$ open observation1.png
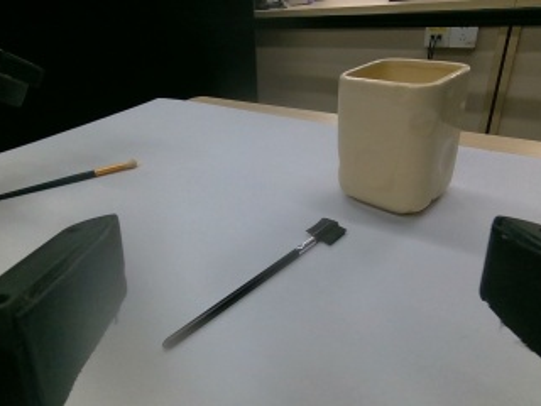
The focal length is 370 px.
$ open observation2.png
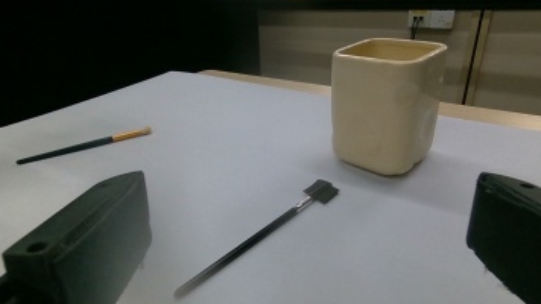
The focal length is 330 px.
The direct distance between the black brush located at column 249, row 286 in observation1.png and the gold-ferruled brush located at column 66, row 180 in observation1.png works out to 29 centimetres.
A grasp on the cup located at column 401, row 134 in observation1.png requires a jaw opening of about 10 centimetres.
